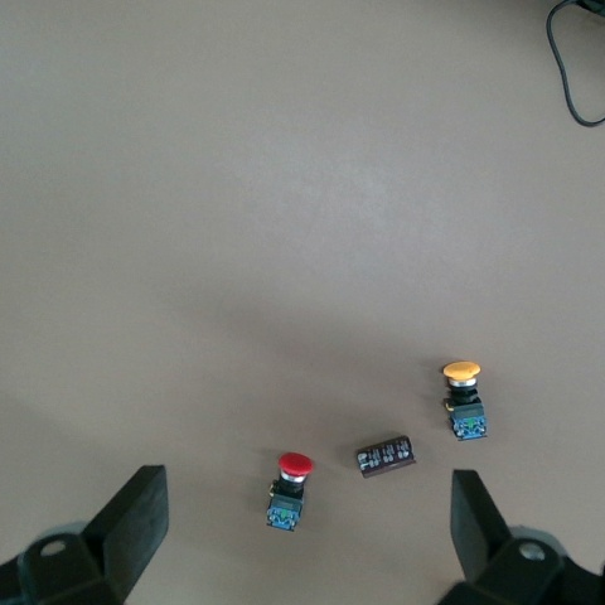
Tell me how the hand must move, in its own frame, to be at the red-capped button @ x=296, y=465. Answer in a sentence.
It's 40 mm to the left, 161 mm down and 358 mm forward.
